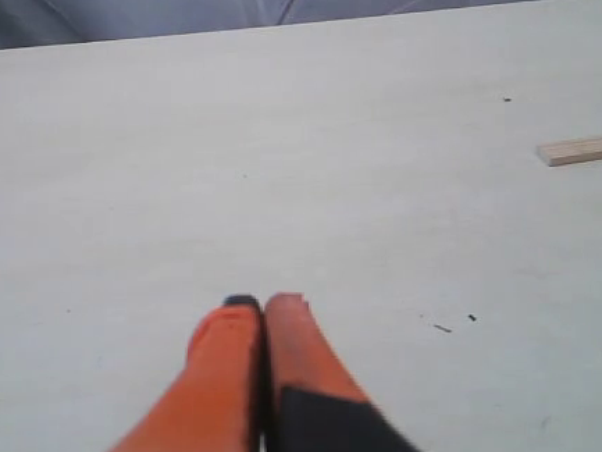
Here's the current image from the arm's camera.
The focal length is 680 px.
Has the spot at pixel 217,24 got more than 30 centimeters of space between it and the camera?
yes
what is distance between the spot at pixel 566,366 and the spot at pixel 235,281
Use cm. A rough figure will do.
around 17 centimeters
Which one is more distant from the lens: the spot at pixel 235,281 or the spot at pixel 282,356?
the spot at pixel 235,281
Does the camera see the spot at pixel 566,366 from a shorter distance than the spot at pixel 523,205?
yes
